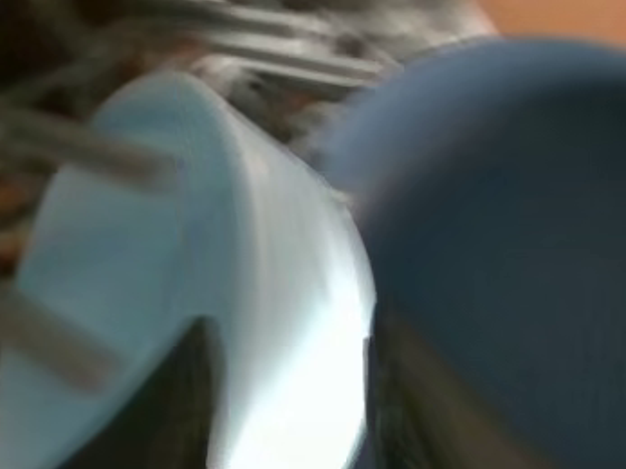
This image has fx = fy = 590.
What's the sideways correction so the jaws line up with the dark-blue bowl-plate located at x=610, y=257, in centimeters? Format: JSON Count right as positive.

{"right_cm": 11.0}

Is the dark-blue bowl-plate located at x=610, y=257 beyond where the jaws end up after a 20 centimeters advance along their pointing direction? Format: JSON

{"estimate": false}

